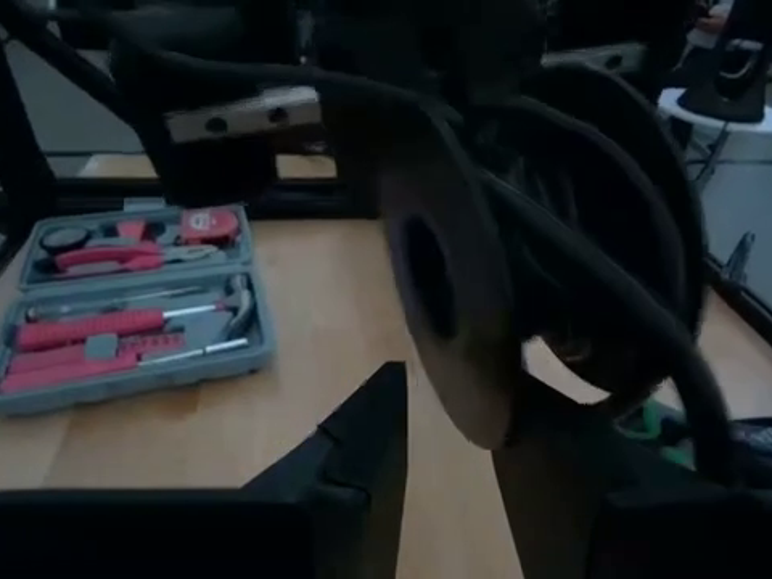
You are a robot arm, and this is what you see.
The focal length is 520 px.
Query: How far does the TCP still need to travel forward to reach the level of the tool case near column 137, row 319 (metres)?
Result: It's 0.299 metres.
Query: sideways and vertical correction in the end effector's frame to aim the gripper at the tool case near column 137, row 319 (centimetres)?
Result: It's 22.6 centimetres to the left and 11.7 centimetres down in the gripper's frame.
